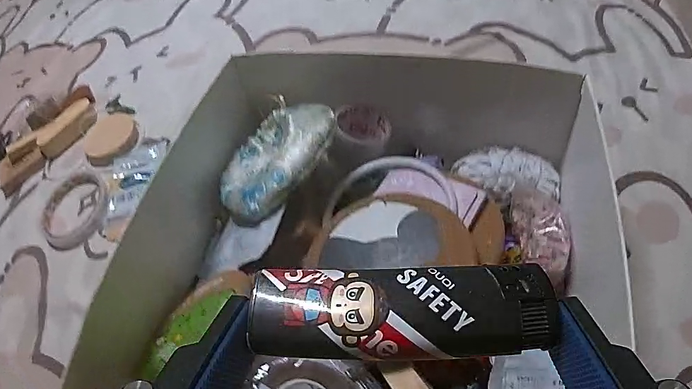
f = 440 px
In the picture, is moving to the round wooden disc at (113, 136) from the centre a move towards or away from the right edge?
away from
One person says the black lighter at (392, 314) is left of the round wooden disc in the camera view; another says right. Which word did the mistaken person use: right or left?
left
If the image is read out row by row starting from the top, is the round wooden disc reached after the black lighter?
no
In a re-render with exponential distance fog, which would show weaker contrast, the black lighter or the round wooden disc?
the round wooden disc
